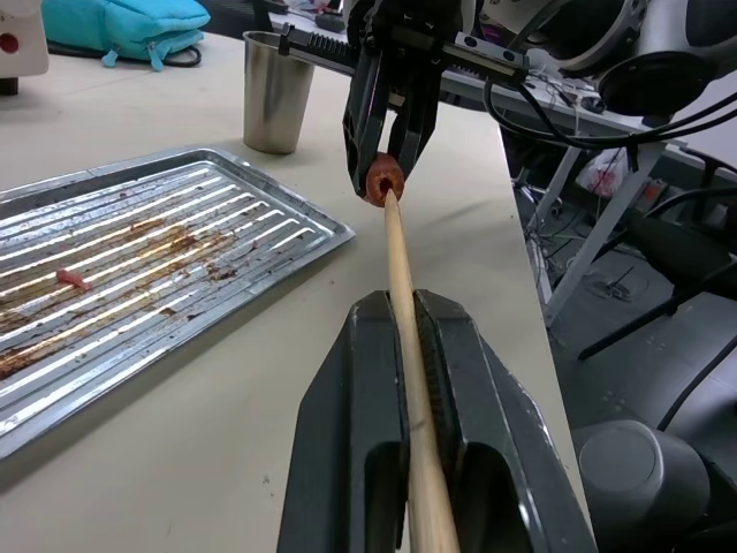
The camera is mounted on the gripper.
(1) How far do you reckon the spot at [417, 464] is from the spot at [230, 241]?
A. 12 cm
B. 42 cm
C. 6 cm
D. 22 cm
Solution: D. 22 cm
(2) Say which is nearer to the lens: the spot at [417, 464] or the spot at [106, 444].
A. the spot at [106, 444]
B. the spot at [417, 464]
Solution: B. the spot at [417, 464]
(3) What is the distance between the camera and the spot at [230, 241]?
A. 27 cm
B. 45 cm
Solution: A. 27 cm
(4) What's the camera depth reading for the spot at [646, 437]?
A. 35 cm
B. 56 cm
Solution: A. 35 cm
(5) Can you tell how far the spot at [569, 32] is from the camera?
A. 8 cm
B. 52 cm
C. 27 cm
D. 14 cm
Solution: C. 27 cm
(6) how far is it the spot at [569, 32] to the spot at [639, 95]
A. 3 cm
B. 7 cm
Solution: B. 7 cm
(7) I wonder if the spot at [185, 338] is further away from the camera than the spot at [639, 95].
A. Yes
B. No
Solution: B. No
